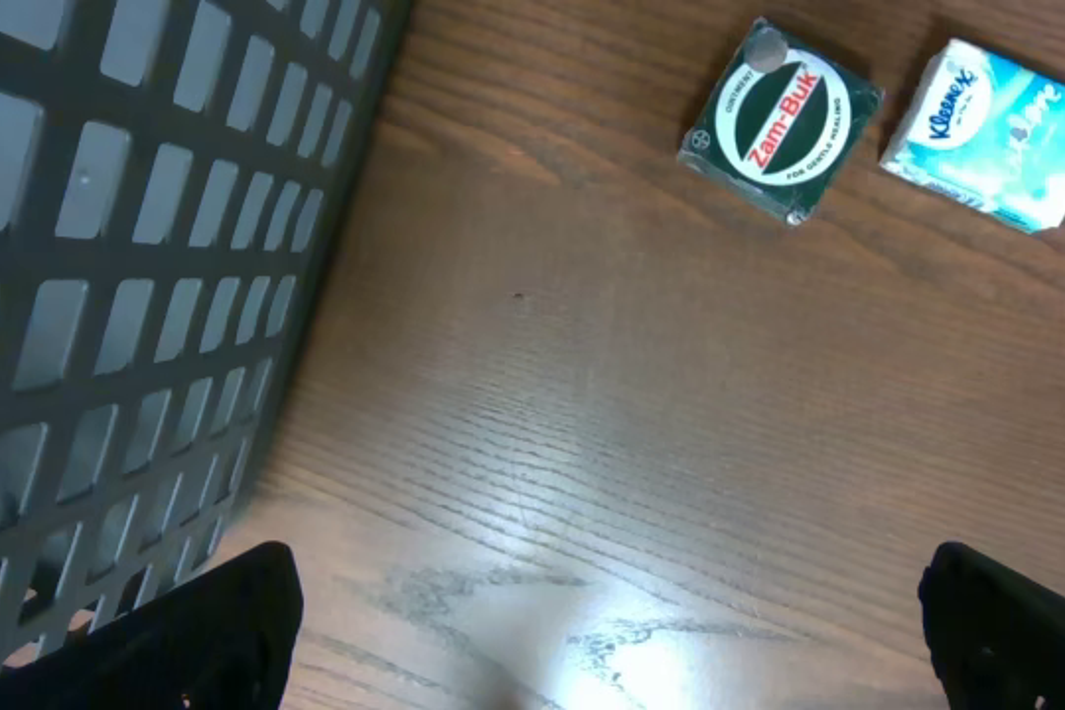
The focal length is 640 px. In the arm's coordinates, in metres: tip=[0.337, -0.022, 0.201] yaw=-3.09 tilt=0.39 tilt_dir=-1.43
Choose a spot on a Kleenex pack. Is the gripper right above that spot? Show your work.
Kleenex pack: at (1000, 137)
Spot straight below the gripper: (618, 399)
Offset right in the image ≈ 0.155 m
Offset up in the image ≈ 0.114 m
Image right, in the arm's axes = (cos(yaw), sin(yaw)) = (cos(-3.09), sin(-3.09)) = (-0.999, -0.052)
Image up, in the arm's axes = (-sin(yaw), cos(yaw)) = (0.052, -0.999)
Move = offset right × image right + offset up × image up = 0.155 × (-0.999, -0.052) + 0.114 × (0.052, -0.999) = (-0.149, -0.122) m
New position = tip + move = (0.337, -0.022) + (-0.149, -0.122) = (0.188, -0.144) m
Length of the move = √((-0.149)² + (-0.122)²) = 0.193 m
Lined up (within 0.02 m)? 0.193 ≥ 0.02, so no
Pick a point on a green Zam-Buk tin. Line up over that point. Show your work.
Green Zam-Buk tin: at (789, 107)
Spot straight below the gripper: (618, 399)
Offset right in the image ≈ 0.070 m
Offset up in the image ≈ 0.127 m
Image right, in the arm's axes = (cos(yaw), sin(yaw)) = (cos(-3.09), sin(-3.09)) = (-0.999, -0.052)
Image up, in the arm's axes = (-sin(yaw), cos(yaw)) = (0.052, -0.999)
Move = offset right × image right + offset up × image up = 0.070 × (-0.999, -0.052) + 0.127 × (0.052, -0.999) = (-0.063, -0.131) m
New position = tip + move = (0.337, -0.022) + (-0.063, -0.131) = (0.274, -0.153) m
Length of the move = √((-0.063)² + (-0.131)²) = 0.145 m
Lined up before the move (within 0.02 m)? 0.145 ≥ 0.02, so no
